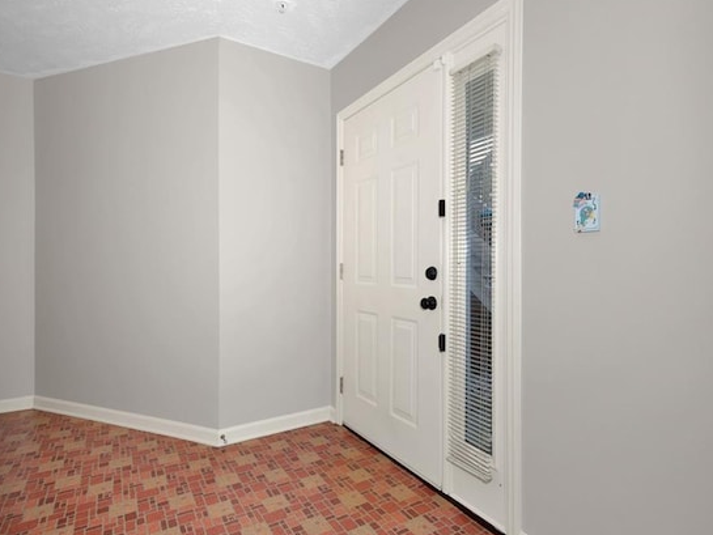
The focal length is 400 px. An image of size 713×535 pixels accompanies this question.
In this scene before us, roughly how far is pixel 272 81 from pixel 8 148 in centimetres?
227

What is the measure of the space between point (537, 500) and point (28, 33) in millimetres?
3953

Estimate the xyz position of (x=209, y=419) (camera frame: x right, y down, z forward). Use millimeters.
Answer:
(-1002, 1033, 2641)

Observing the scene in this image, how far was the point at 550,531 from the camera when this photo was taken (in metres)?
1.55

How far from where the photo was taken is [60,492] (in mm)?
2004

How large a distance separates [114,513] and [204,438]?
31.2 inches

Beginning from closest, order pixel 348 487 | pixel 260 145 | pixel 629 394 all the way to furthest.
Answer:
pixel 629 394, pixel 348 487, pixel 260 145

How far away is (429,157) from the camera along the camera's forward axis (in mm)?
2118

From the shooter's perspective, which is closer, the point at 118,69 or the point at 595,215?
the point at 595,215

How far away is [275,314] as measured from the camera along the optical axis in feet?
9.40

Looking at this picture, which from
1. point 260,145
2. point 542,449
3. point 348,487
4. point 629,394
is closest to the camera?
point 629,394

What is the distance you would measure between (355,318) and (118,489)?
1.68 metres

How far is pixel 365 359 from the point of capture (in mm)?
2689

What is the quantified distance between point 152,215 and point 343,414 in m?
2.02

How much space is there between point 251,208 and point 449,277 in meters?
1.50

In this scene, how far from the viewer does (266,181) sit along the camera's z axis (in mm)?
2826

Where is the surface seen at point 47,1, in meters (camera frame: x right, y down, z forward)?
(-1.82, -1.57, 2.26)

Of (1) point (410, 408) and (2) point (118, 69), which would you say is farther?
(2) point (118, 69)

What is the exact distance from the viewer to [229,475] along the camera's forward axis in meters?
2.23

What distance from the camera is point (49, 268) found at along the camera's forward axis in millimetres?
3109

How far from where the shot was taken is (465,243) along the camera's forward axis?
6.36 ft

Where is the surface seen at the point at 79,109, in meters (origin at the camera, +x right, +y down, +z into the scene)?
(-2.18, -1.24, 3.01)

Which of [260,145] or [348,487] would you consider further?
[260,145]
